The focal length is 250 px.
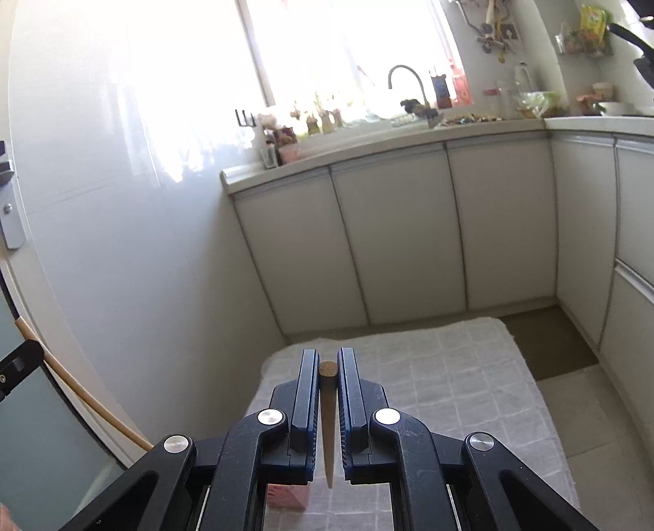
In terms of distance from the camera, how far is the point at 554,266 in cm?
83.1

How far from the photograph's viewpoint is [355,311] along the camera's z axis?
114.8 centimetres

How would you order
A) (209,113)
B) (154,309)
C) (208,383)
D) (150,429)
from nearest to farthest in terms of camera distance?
(150,429) → (154,309) → (208,383) → (209,113)

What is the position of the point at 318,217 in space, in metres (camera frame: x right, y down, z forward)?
(-0.024, -0.177, 1.025)

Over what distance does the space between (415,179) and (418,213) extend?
0.12 metres

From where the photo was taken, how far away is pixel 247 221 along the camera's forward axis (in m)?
1.07

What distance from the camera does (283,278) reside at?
44.98 inches

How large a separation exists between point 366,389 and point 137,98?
2.908 feet

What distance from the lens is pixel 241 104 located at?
3.854ft

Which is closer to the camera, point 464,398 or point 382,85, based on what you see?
point 464,398

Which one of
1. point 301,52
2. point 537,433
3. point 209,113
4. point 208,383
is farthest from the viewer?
point 301,52

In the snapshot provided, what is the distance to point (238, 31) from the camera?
1.17 metres

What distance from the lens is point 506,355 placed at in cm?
45.0

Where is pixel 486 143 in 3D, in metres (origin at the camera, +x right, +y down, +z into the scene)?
(0.570, -0.430, 0.800)

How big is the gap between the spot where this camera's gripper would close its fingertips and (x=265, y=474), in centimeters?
7.4

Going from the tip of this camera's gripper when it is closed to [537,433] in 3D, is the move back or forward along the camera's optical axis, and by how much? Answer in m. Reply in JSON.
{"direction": "forward", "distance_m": 0.145}

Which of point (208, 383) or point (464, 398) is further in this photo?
point (208, 383)

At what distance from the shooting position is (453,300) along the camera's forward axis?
3.436ft

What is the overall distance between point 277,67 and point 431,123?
0.96m

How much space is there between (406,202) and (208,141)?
0.76 m

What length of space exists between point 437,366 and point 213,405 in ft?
2.08

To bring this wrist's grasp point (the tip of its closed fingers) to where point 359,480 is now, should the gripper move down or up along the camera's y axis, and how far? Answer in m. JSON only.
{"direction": "down", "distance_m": 0.024}

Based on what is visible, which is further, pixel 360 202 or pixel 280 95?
pixel 280 95

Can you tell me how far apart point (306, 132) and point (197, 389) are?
4.421ft

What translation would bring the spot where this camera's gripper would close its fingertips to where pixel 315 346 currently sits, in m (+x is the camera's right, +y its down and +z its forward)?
(-0.024, 0.165, 0.547)

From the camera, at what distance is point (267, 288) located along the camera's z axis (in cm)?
117.1

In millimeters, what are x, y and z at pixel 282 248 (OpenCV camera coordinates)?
(-166, -70, 1093)
